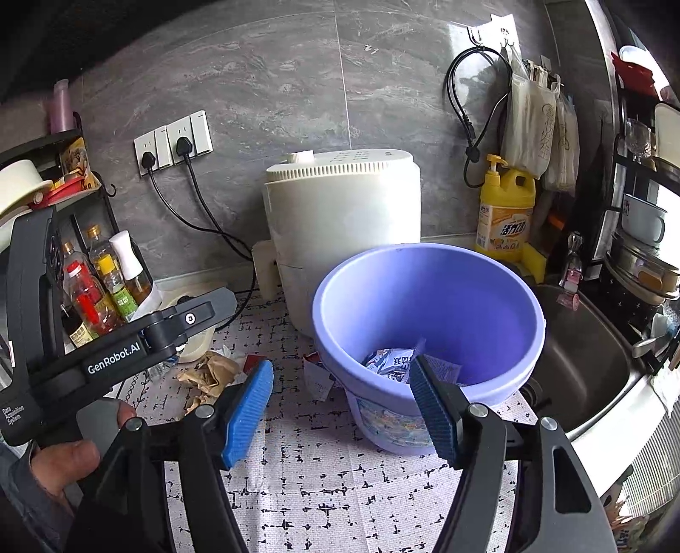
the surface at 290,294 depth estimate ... 14in
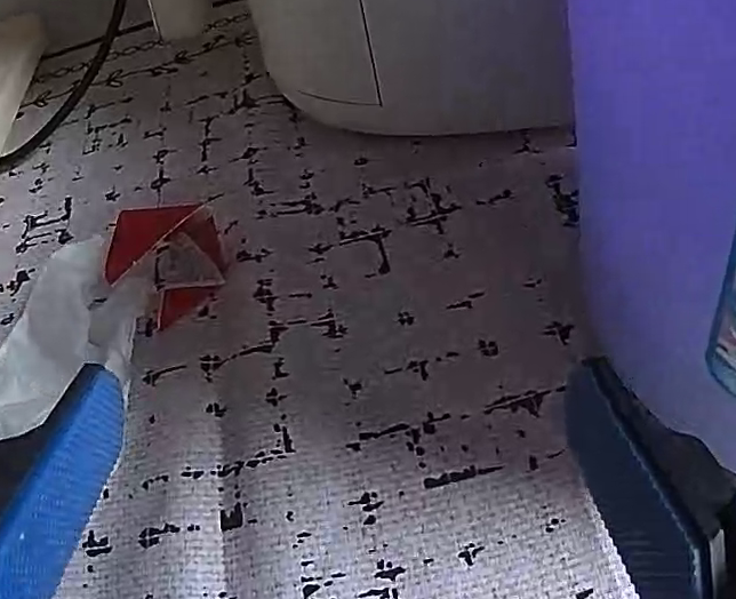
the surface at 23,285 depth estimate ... 11in
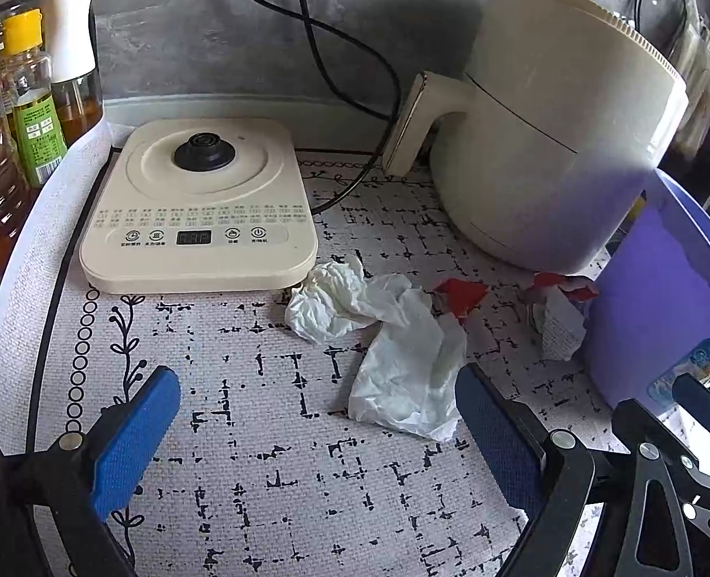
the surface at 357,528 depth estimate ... 6in
